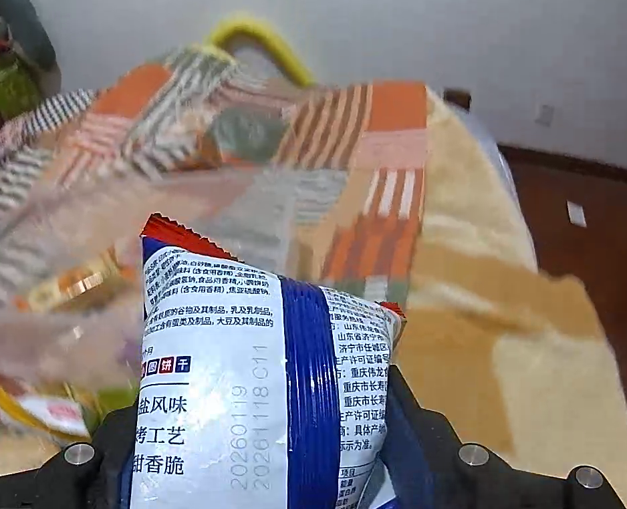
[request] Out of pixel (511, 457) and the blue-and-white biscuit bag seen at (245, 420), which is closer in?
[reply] The blue-and-white biscuit bag seen at (245, 420) is closest.
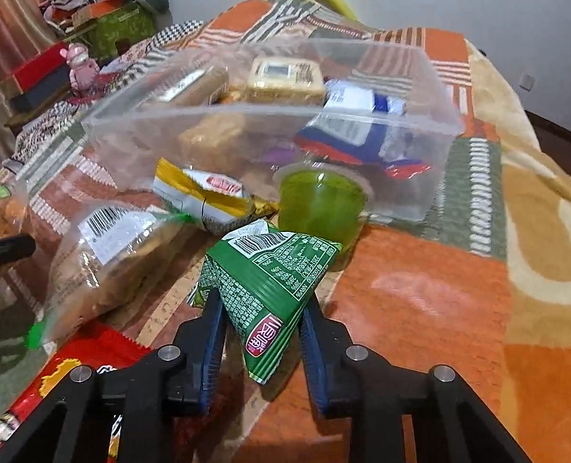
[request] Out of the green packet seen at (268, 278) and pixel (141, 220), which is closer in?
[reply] The green packet seen at (268, 278) is closest.
